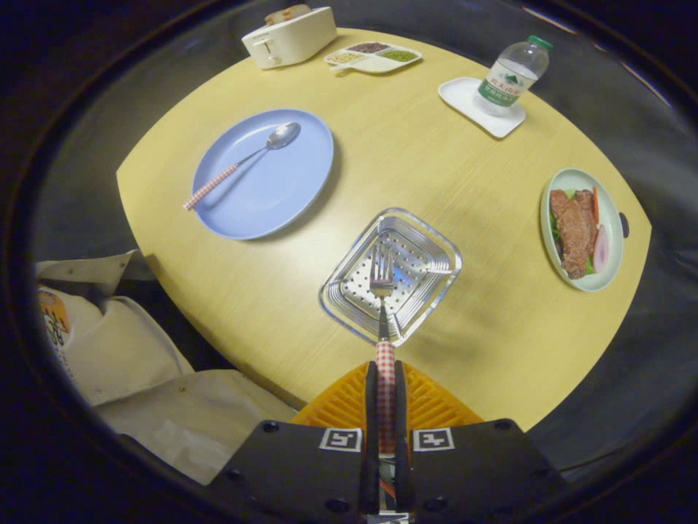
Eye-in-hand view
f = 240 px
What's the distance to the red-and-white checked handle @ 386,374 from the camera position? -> 4.7 inches
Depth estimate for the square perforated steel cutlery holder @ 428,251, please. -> 10.0 inches
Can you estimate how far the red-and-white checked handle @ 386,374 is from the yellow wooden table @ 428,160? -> 11.2 inches
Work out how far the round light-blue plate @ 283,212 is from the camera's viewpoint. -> 11.2 inches
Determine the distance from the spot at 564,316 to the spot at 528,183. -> 9.5 inches
